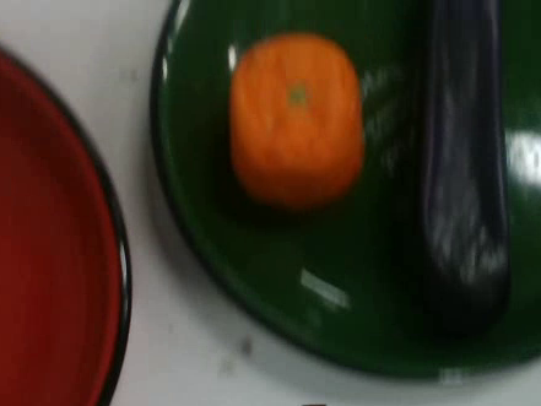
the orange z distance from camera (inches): 10.9
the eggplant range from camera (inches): 11.4
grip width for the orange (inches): 2.0
